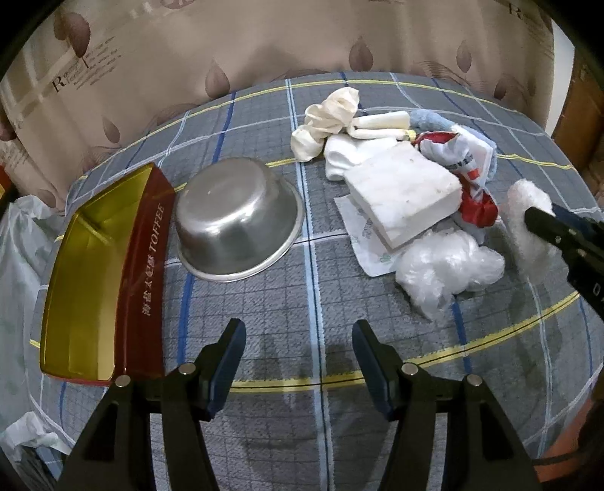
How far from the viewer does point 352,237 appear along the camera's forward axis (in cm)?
17.4

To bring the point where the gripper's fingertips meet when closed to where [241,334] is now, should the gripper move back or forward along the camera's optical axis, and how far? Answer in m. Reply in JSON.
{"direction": "back", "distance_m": 0.022}

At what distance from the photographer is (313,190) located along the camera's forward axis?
0.211m

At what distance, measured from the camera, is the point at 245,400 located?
13.0 centimetres

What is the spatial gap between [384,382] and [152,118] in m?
0.571

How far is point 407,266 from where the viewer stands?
0.459 ft

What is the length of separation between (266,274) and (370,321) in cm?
8.4

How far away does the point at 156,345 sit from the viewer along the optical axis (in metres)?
0.152

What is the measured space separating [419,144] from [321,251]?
0.423 feet

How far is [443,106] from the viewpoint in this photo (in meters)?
0.276

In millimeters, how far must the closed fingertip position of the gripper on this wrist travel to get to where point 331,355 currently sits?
35

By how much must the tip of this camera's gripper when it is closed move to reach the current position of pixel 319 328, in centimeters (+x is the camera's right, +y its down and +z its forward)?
(1.5, 1.0, 1.9)

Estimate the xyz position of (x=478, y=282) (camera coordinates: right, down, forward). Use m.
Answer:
(0.124, 0.015, 0.124)

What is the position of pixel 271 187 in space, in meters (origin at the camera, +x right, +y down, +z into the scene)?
(-0.021, -0.057, 0.175)

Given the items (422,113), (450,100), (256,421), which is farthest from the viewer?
(450,100)

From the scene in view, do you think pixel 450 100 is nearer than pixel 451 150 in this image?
No

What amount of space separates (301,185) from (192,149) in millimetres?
195

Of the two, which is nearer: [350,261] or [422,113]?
[350,261]

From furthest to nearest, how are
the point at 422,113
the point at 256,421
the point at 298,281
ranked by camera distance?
the point at 422,113
the point at 298,281
the point at 256,421

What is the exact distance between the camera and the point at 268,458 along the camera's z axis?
0.108 m

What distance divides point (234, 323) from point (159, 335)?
0.343 feet

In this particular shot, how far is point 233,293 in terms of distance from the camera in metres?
0.172

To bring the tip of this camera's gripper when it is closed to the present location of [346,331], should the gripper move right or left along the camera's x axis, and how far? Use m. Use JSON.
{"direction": "right", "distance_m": 0.032}

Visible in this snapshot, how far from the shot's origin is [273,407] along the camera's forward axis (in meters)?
0.126

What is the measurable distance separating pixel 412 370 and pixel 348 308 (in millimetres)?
82

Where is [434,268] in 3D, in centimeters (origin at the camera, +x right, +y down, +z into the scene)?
(8.4, 0.5, 12.5)

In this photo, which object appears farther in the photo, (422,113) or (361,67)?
(361,67)
